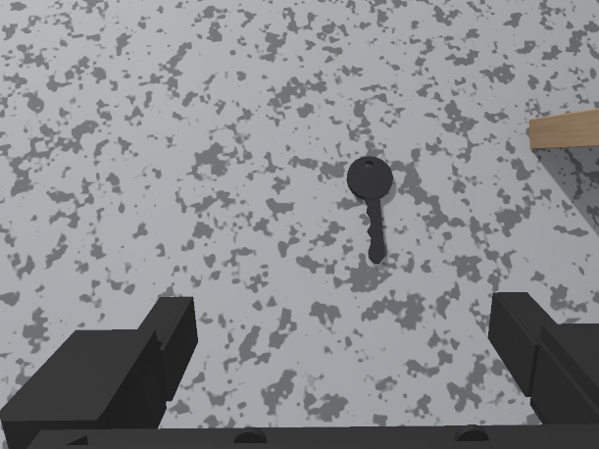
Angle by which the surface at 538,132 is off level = 90°
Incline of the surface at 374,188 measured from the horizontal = 0°
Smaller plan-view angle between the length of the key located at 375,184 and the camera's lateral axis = 83°
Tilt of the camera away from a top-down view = 19°
